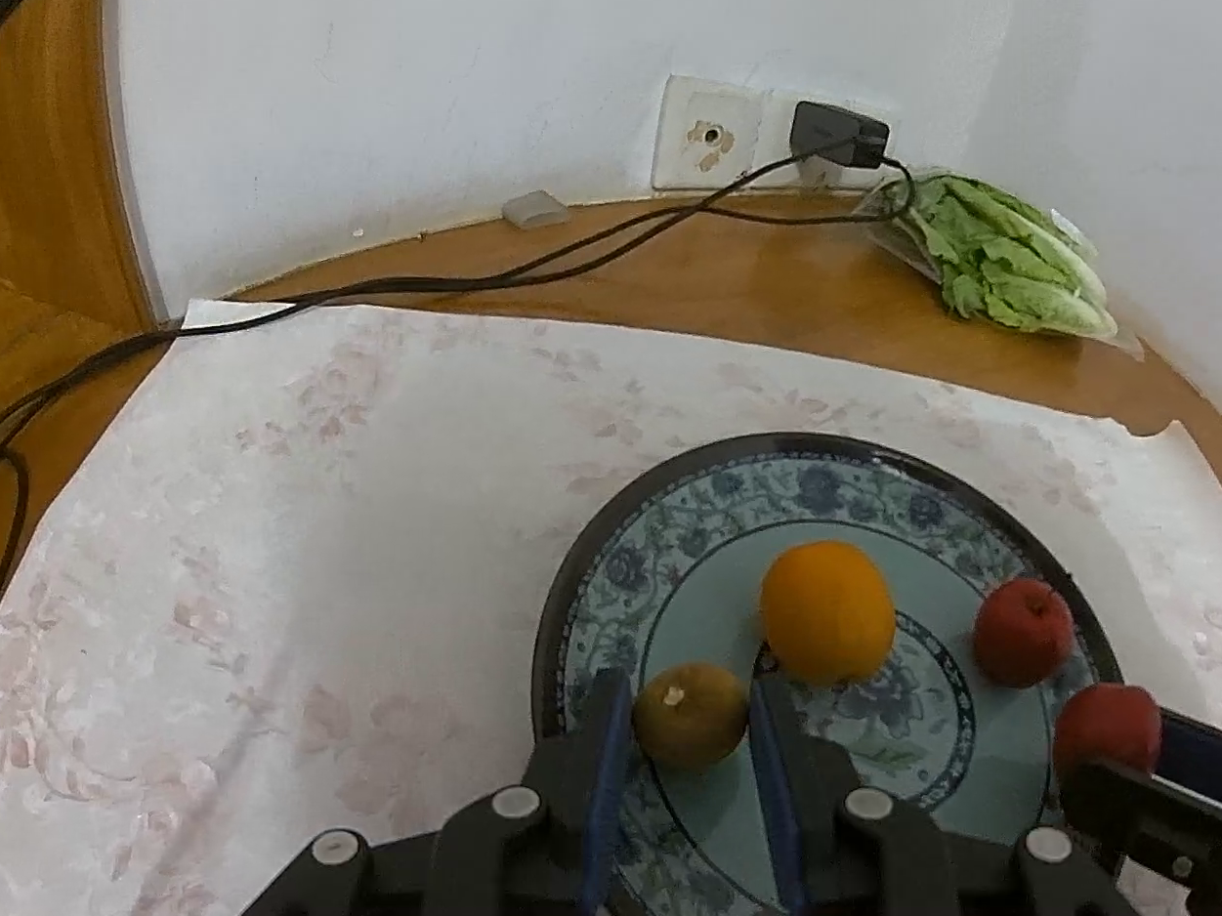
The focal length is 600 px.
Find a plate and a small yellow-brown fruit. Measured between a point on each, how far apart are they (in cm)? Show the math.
Plate: at (661, 579), depth ≈ 16.1 cm
Small yellow-brown fruit: at (689, 712), depth ≈ 11.9 cm
Offset in the image plane ≈ 2.5 cm
Depth offset = 16.1 - 11.9 = 4.2 cm
Total distance = √(offset in the image plane² + depth offset²) = √(2.5² + 4.2²) = 4.9 cm
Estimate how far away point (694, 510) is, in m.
0.174
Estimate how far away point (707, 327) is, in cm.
27.5
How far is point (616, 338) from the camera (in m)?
0.253
